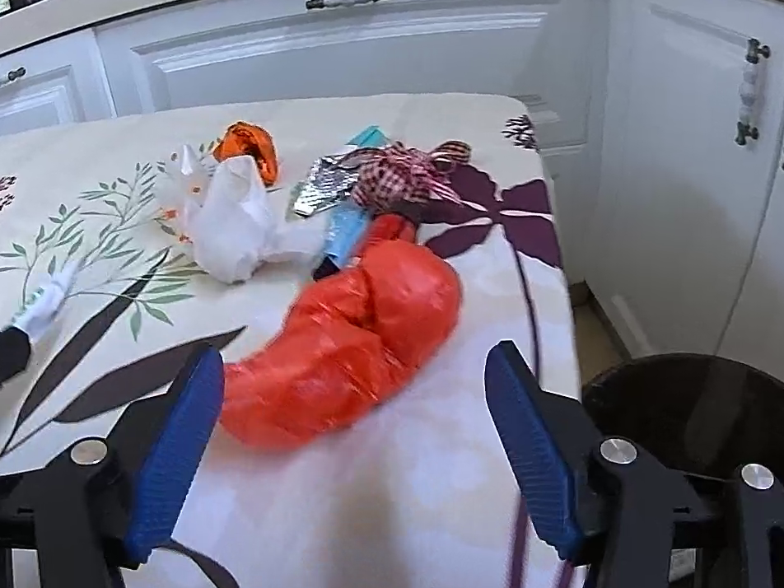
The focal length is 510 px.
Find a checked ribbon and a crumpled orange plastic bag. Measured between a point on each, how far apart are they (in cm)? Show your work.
Checked ribbon: pixel (408, 175), depth ≈ 26.8 cm
Crumpled orange plastic bag: pixel (355, 344), depth ≈ 14.9 cm
Difference in the image plane ≈ 6.8 cm
Depth difference = 26.8 - 14.9 = 11.9 cm
Distance = √(difference in the image plane² + depth difference²) = √(6.8² + 11.9²) = 13.7 cm
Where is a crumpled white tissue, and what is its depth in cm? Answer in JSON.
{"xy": [244, 221], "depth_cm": 22.5}
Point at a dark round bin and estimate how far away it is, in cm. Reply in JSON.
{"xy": [763, 453], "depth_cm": 30.6}
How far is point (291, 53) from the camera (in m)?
0.71
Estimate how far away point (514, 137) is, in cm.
36.2
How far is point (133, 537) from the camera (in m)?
0.06
